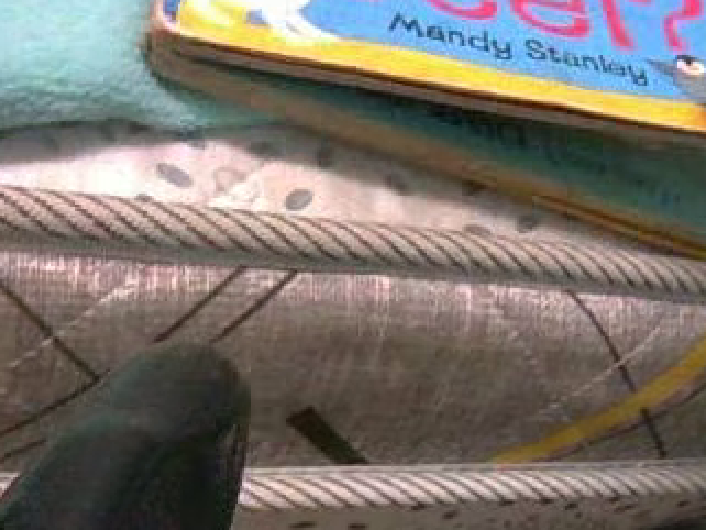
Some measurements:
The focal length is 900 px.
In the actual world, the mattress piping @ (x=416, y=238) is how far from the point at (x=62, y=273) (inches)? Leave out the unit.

3

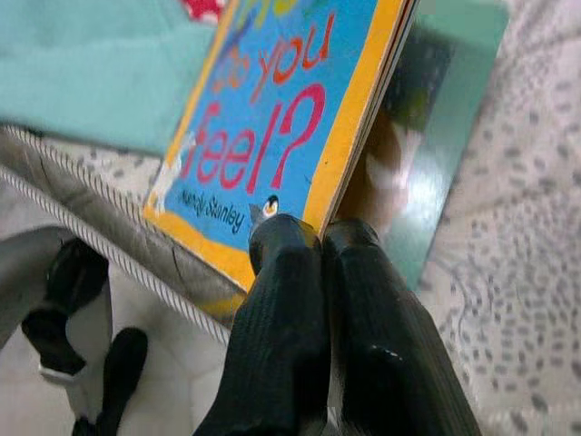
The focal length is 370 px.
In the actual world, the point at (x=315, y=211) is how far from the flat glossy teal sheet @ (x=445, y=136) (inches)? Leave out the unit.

6

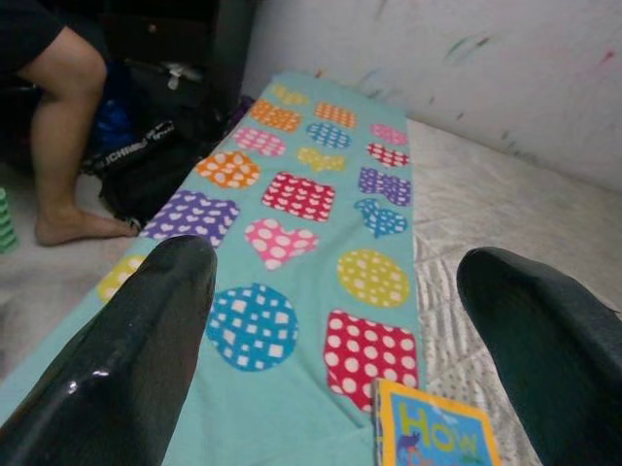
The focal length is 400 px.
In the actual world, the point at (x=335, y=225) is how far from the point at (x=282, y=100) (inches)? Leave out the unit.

22

